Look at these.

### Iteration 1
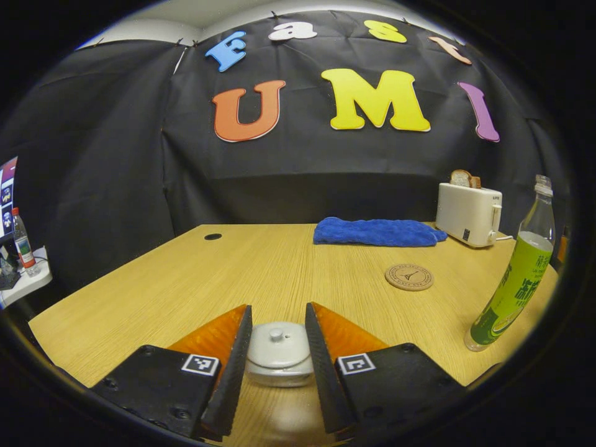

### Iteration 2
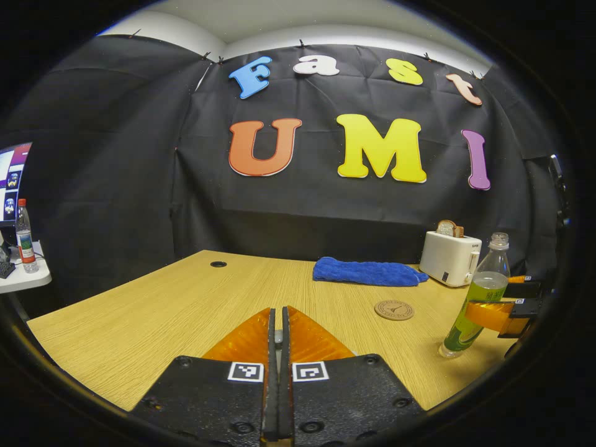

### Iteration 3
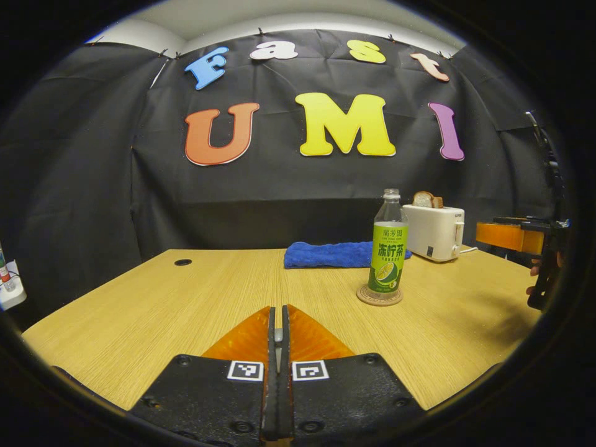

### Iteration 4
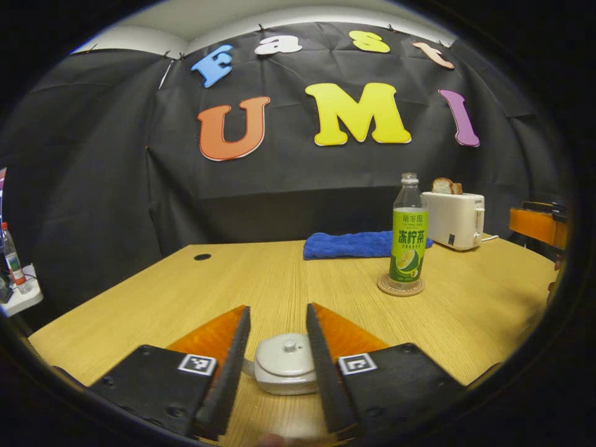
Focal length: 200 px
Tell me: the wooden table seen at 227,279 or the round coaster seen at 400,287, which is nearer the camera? the round coaster
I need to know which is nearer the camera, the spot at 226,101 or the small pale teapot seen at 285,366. the small pale teapot seen at 285,366
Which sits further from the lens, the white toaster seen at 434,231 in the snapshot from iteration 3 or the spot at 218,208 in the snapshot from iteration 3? the spot at 218,208 in the snapshot from iteration 3
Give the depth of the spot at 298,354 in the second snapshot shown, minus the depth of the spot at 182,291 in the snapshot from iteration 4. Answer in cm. -23 cm
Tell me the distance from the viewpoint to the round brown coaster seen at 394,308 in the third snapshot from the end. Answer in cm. roughly 34 cm
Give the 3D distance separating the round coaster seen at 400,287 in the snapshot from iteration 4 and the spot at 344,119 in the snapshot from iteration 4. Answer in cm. roughly 58 cm
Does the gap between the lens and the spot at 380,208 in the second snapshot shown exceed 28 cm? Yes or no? yes
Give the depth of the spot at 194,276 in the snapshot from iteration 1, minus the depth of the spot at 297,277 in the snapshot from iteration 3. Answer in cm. -11 cm
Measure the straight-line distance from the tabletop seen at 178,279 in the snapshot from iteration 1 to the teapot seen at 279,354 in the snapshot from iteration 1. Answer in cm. roughly 30 cm
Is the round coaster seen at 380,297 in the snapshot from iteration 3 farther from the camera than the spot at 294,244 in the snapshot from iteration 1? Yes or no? no
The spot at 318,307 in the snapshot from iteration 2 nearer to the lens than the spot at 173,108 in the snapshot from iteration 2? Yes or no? yes
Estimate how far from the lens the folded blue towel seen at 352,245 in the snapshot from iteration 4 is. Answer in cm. roughly 50 cm
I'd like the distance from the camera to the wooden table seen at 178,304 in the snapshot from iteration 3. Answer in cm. roughly 27 cm
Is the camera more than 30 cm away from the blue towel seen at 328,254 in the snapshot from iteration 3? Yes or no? yes
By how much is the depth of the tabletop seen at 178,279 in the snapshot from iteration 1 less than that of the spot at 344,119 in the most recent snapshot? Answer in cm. 26 cm
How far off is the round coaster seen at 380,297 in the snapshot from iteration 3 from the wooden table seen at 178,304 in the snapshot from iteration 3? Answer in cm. roughly 35 cm
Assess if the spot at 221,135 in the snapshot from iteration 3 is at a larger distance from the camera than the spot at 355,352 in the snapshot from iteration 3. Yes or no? yes
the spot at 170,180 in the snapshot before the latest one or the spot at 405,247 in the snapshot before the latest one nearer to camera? the spot at 405,247 in the snapshot before the latest one
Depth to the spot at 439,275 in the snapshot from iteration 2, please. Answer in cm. roughly 46 cm
